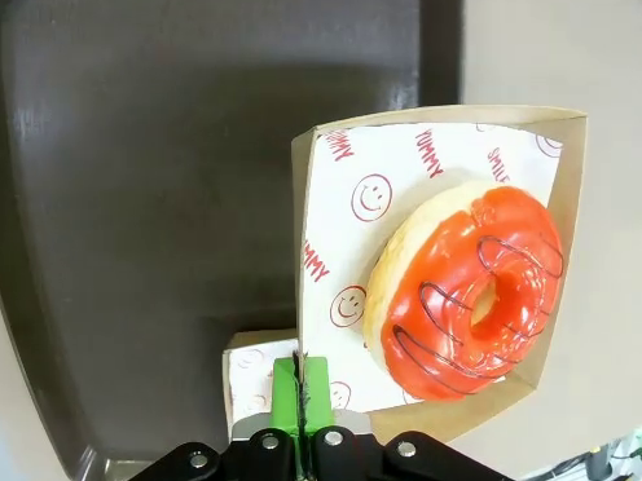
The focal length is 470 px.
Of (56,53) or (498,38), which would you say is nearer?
(56,53)

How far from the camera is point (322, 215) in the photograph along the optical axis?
0.145m

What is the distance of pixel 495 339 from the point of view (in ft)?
0.545

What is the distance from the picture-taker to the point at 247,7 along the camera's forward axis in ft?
0.797

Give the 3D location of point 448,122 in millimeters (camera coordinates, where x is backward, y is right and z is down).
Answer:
(-155, 44, -41)

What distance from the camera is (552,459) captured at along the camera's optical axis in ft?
1.512

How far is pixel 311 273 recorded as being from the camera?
0.490 feet

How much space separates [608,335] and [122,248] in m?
0.442

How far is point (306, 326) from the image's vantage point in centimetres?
15.8

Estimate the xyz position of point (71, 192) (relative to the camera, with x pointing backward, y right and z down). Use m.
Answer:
(-0.255, -0.150, -0.029)

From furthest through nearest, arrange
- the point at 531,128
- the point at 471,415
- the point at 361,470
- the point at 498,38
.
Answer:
1. the point at 498,38
2. the point at 471,415
3. the point at 531,128
4. the point at 361,470

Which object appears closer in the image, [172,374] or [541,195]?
[541,195]

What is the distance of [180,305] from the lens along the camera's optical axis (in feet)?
0.972

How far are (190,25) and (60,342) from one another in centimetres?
22.6

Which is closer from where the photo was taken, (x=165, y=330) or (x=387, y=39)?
(x=387, y=39)

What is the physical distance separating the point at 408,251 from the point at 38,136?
224mm

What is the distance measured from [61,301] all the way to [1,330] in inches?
2.29

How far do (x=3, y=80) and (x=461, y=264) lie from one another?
26.5 cm

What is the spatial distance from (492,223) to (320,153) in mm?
64

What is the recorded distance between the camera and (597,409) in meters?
0.446

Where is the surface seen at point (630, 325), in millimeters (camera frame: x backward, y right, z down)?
(-409, 322, 88)

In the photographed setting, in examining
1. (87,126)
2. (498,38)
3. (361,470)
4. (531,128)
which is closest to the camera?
(361,470)

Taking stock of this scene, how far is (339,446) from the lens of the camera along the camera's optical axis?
94 mm
